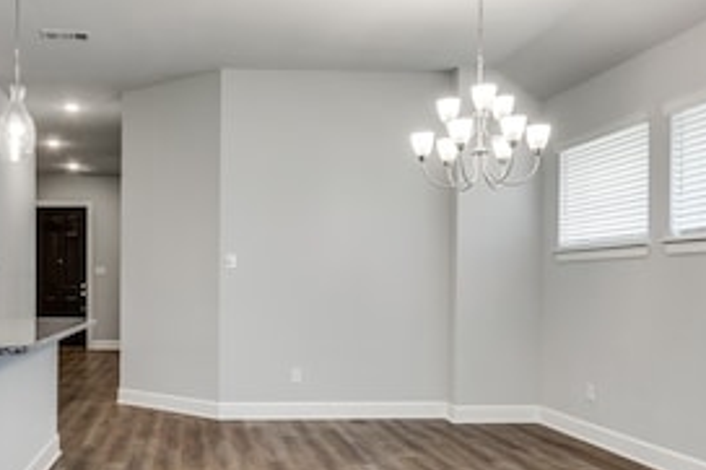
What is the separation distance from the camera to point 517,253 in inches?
250

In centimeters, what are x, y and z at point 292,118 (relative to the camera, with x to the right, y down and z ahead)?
(-53, -93, 630)

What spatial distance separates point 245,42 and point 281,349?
94.2 inches

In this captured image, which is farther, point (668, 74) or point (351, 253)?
point (351, 253)

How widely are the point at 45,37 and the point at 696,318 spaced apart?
176 inches

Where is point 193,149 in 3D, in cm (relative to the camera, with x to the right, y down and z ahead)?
(-136, -71, 634)

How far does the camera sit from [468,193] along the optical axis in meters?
6.28

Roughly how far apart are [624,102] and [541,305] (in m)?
1.69

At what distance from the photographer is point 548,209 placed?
6332 millimetres

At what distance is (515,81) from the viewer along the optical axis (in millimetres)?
6445

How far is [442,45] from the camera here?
5737mm

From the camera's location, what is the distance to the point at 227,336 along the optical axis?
6071 mm

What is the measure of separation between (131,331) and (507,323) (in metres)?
3.19

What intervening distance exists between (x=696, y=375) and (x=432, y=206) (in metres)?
2.45

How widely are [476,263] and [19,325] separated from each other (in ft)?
12.4

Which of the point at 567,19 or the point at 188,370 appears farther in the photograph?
the point at 188,370

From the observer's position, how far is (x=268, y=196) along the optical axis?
6225mm

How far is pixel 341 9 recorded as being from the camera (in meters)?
4.89

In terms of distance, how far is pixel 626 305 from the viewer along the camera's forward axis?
5.33 meters

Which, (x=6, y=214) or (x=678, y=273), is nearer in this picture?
(x=678, y=273)

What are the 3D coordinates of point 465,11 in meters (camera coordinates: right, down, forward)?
(0.66, -1.37, 5.04)
